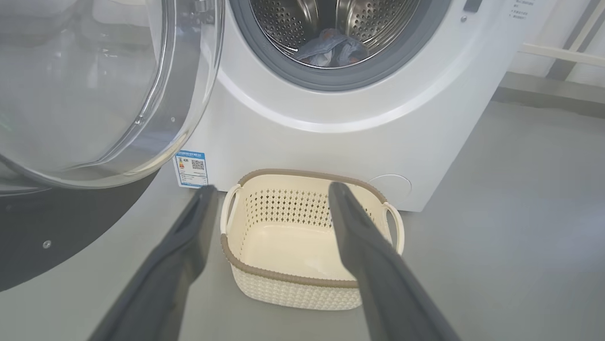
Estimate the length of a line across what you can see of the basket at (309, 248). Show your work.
True size ≈ 22.9 cm
Edges: (303, 308), (318, 172)
Apparent size = √((318 - 303)² + (308 - 172)²) = 137 px
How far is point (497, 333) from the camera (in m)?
0.455
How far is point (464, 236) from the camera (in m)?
0.614
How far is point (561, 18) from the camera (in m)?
1.151
